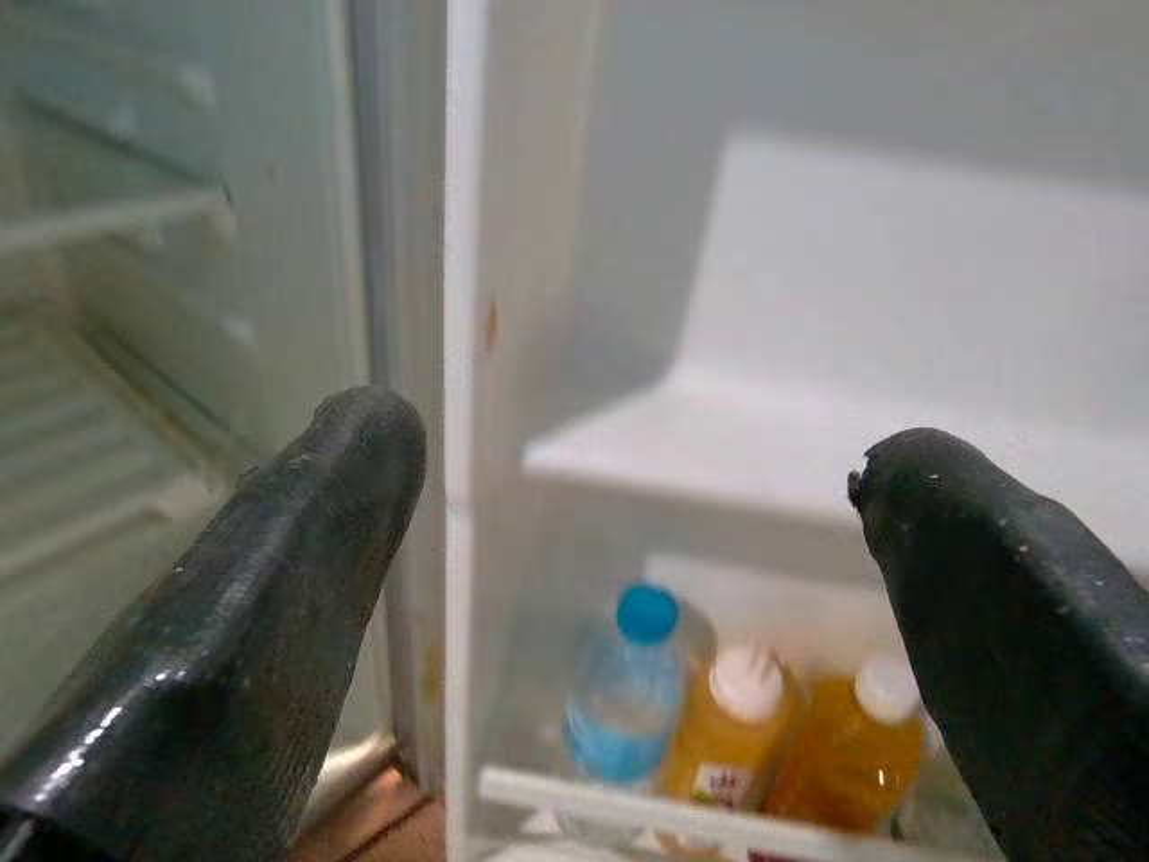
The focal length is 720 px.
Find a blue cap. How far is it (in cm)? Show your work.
Location: (649, 609)
Endpoints: (617, 607), (675, 621)
Apparent size = sqrt((675 - 617)^2 + (621 - 607)^2) = 60 px
True size: about 2.8 cm
Depth = focal length * true size / apparent size = 720 * 2.8 / 60 = 33.6 cm
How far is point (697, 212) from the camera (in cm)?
26.9
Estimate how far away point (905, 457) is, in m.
0.091
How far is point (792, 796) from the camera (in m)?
0.385
